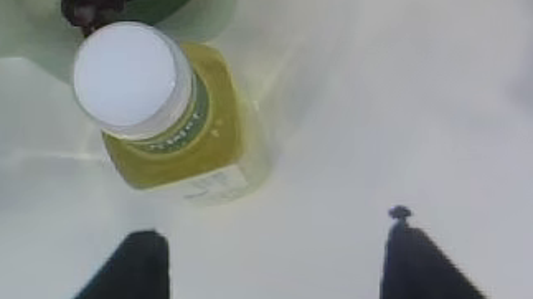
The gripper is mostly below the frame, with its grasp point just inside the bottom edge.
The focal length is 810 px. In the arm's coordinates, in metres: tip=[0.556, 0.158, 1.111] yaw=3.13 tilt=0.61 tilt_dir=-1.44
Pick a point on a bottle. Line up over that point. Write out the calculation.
Bottle: at (177, 124)
Going straight down, the gripper lands at: (327, 277)
Offset right in the image ≈ -0.052 m
Offset up in the image ≈ 0.055 m
Image right, in the arm's axes = (cos(yaw), sin(yaw)) = (cos(3.13), sin(3.13)) = (-1.000, 0.012)
Image up, in the arm's axes = (-sin(yaw), cos(yaw)) = (-0.012, -1.000)
Move = offset right · image right + offset up · image up = -0.052 · (-1.000, 0.012) + 0.055 · (-0.012, -1.000) = (0.051, -0.056) m
Target = tip + move = (0.556, 0.158) + (0.051, -0.056) = (0.607, 0.102) m
Distance to move = √(0.051² + (-0.056)²) = 0.076 m
Lined up before moving (within 0.02 m)? 0.076 ≥ 0.02, so no
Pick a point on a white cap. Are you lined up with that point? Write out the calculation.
White cap: at (132, 76)
Going straight down, the gripper lands at: (327, 277)
Offset right in the image ≈ -0.063 m
Offset up in the image ≈ 0.068 m
Image right, in the arm's axes = (cos(yaw), sin(yaw)) = (cos(3.13), sin(3.13)) = (-1.000, 0.012)
Image up, in the arm's axes = (-sin(yaw), cos(yaw)) = (-0.012, -1.000)
Move = offset right · image right + offset up · image up = -0.063 · (-1.000, 0.012) + 0.068 · (-0.012, -1.000) = (0.062, -0.069) m
Target = tip + move = (0.556, 0.158) + (0.062, -0.069) = (0.618, 0.089) m
Distance to move = √(0.062² + (-0.069)²) = 0.093 m
Lined up (within 0.02 m)? 0.093 ≥ 0.02, so no
